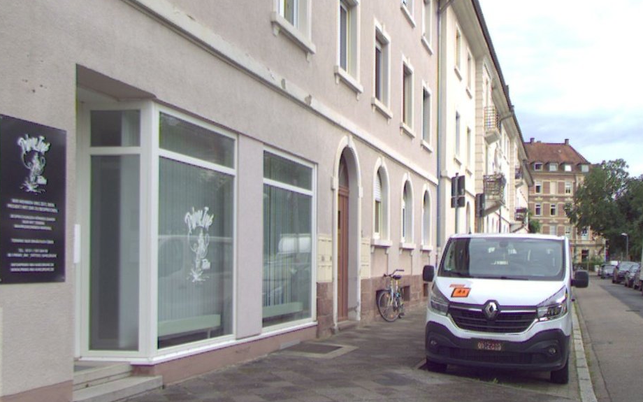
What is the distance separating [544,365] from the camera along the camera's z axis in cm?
823

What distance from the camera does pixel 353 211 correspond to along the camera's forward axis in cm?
1428

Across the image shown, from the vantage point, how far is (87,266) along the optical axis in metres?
8.22

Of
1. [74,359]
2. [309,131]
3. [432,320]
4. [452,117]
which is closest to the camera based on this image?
[74,359]

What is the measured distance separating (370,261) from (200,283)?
686 cm

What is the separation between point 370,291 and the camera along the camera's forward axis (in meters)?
15.0

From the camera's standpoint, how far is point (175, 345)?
7656 millimetres

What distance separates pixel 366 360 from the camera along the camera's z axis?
9.43 m

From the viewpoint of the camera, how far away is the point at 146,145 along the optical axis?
7374 mm

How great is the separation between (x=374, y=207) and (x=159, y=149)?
854 centimetres

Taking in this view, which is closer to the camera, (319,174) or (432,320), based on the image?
(432,320)

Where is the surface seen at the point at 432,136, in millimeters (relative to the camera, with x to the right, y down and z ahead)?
(3579, -1973, 22541)

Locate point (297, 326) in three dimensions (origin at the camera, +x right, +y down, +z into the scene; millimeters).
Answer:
(-392, 1922, 10965)

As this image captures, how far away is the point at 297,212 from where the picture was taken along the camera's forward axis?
12113 millimetres

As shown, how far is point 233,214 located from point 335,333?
14.0 feet

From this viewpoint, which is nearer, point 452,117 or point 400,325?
point 400,325

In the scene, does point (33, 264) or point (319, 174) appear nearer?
point (33, 264)

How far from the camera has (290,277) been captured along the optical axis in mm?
11689

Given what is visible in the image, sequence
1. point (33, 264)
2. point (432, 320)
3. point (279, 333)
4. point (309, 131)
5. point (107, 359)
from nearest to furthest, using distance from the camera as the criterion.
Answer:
point (33, 264) < point (107, 359) < point (432, 320) < point (279, 333) < point (309, 131)

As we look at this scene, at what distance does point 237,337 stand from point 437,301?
8.69ft

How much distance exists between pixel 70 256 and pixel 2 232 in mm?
1988

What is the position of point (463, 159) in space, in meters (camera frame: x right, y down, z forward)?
(5.40, -1.52, 26.69)

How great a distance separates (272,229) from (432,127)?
1257cm
